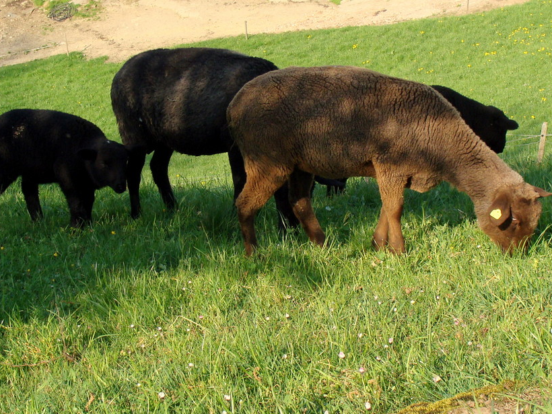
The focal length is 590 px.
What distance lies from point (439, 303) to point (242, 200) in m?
2.59

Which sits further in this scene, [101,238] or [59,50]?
[59,50]

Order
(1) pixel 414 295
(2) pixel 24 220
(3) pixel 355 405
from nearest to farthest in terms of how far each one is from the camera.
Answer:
1. (3) pixel 355 405
2. (1) pixel 414 295
3. (2) pixel 24 220

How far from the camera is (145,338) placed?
4.54m

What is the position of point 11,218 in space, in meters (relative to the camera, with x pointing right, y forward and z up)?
(-3.59, 8.02, -0.16)

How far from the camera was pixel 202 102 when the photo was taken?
7.43 metres

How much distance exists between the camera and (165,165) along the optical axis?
869 centimetres

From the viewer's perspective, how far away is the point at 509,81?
24.0 metres

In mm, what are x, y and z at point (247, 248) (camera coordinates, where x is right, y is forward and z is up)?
(-309, 6409, -444)

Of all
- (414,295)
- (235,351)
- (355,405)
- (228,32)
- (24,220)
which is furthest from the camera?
(228,32)

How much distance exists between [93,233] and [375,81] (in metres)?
3.69

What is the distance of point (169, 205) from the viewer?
27.7ft

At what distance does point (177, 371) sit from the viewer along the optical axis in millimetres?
3886

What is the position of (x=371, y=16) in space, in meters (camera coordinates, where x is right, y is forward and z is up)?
(5.63, 35.09, 11.26)

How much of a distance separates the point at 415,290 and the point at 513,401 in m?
1.68

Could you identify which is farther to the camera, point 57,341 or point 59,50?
point 59,50

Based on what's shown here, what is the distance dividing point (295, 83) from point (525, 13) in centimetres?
2931

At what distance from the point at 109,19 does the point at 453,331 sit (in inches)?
1520

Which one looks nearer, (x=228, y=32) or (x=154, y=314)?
(x=154, y=314)

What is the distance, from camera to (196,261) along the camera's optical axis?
5.89 meters

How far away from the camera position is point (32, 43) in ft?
120

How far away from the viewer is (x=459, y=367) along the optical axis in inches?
144

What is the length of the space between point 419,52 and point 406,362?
26.8m
